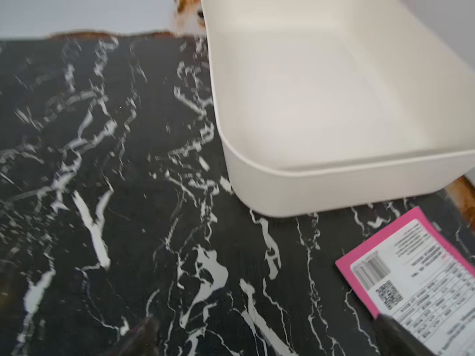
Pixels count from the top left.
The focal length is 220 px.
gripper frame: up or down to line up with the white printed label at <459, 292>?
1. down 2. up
1
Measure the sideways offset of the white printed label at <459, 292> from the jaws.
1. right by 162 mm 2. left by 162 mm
1
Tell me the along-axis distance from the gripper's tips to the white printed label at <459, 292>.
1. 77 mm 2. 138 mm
1
